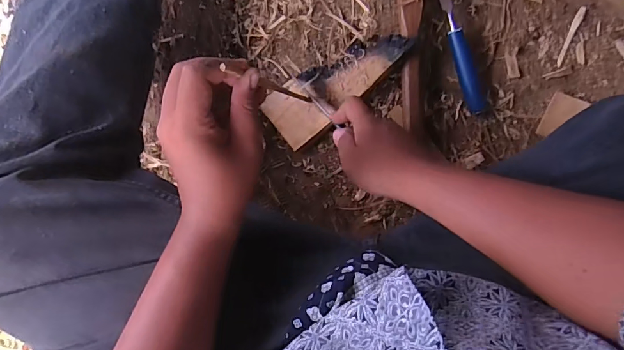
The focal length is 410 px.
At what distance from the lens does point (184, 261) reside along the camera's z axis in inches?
12.44

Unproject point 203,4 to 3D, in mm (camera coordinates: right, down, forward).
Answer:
(-160, -251, 602)

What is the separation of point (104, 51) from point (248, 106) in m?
0.212

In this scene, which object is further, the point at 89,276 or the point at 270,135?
the point at 270,135

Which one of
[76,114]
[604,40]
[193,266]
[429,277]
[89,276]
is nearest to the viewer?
[429,277]

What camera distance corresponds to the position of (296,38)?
0.571 m

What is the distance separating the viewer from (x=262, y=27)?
57.9 centimetres

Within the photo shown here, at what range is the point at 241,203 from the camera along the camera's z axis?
0.325 metres

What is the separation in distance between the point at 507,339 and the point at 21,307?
37.2 centimetres

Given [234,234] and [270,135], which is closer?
[234,234]

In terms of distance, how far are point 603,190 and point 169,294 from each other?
33.6 cm

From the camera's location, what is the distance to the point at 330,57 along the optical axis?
54.4 centimetres

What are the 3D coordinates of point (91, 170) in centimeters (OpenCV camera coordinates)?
(-20.9, -0.5, 38.8)

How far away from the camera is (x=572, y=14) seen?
0.532m

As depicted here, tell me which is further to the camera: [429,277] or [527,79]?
[527,79]

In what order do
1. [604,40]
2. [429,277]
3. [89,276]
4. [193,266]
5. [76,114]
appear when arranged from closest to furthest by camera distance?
[429,277] → [193,266] → [89,276] → [76,114] → [604,40]

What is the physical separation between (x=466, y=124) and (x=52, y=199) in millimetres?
469

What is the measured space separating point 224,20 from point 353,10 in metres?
0.188

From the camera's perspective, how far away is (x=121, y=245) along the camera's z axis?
360 mm

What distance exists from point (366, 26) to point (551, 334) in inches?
16.92

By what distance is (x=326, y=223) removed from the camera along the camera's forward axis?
54.9 centimetres

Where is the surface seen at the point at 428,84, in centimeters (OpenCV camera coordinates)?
(15.6, -12.2, 54.9)

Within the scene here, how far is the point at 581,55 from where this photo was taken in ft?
1.730
